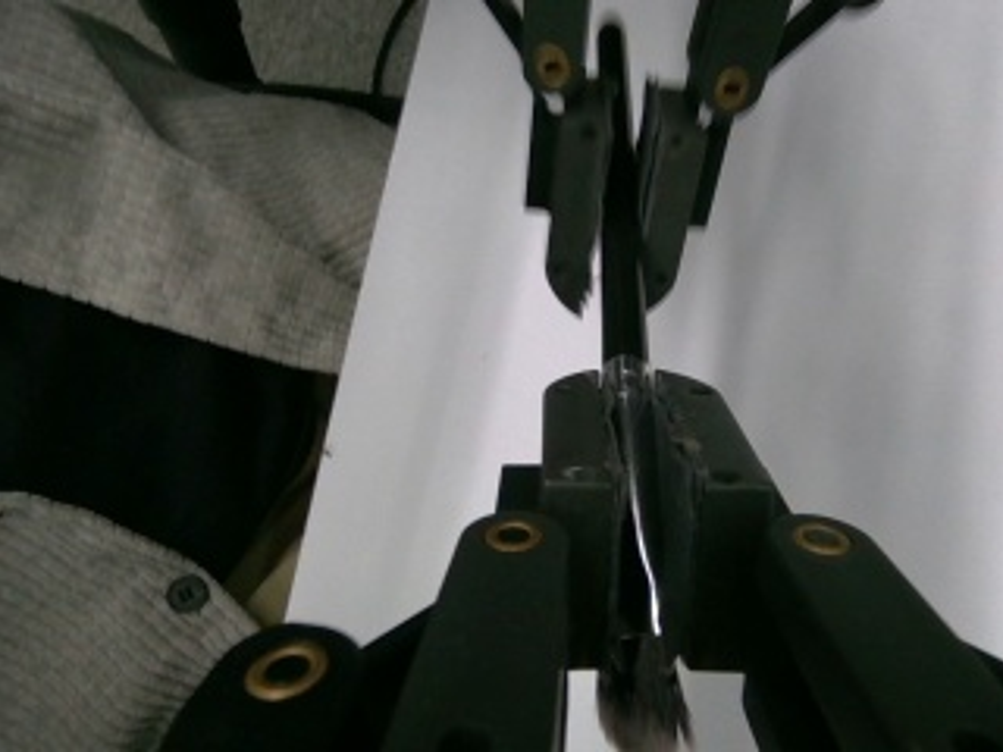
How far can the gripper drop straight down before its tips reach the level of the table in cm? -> The tips are 10.4 cm up.
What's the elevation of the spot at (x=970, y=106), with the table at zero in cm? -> It's 0.0 cm up.
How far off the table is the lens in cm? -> It's 21.6 cm up.
